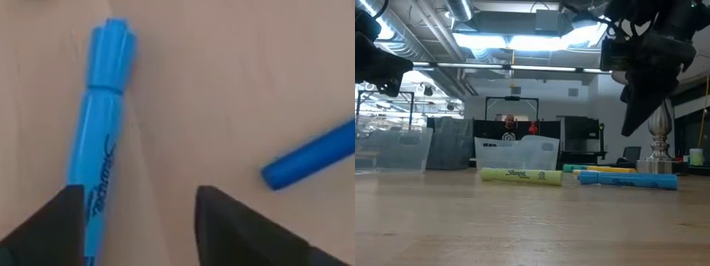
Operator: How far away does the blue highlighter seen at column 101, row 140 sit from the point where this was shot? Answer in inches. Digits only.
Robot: 6.6
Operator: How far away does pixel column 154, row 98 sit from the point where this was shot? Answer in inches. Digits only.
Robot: 7.2
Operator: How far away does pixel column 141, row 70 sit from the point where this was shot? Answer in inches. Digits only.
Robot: 7.2
